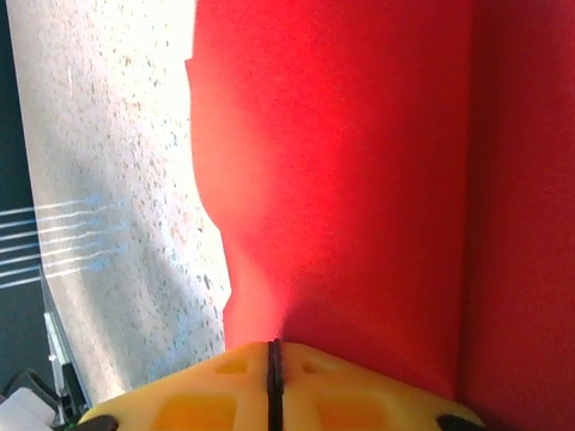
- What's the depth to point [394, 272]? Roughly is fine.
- 3 inches.
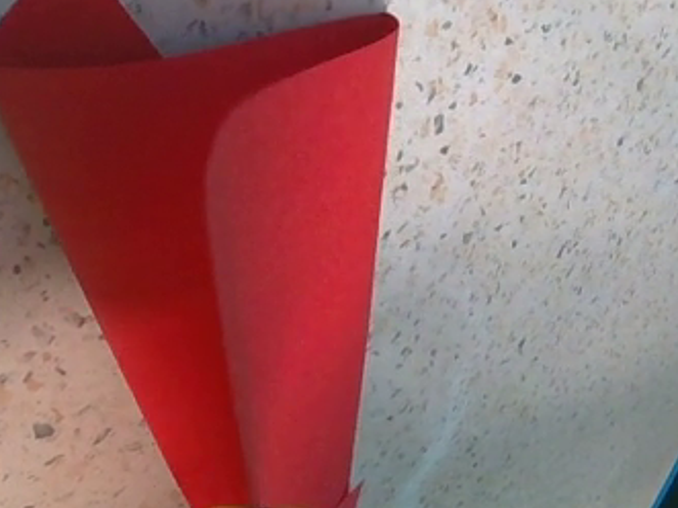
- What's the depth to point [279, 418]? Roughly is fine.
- 6 inches.
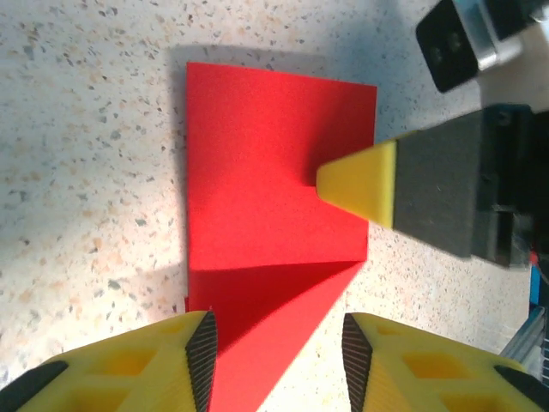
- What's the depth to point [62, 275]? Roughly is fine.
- 5 inches.
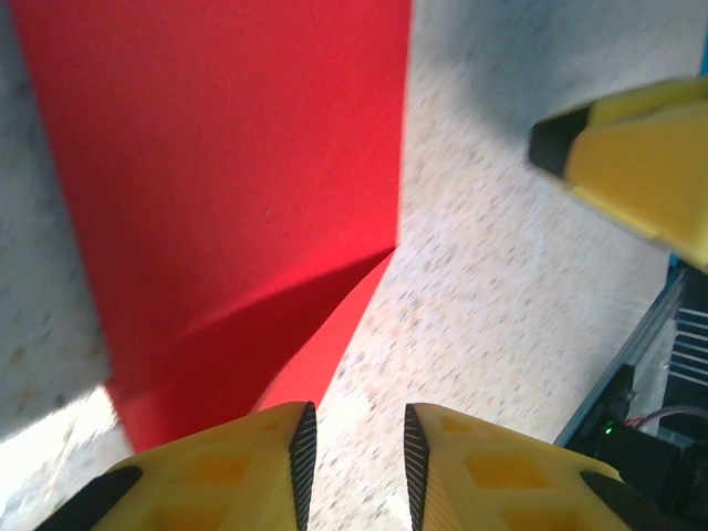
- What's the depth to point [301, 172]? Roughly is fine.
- 5 inches.
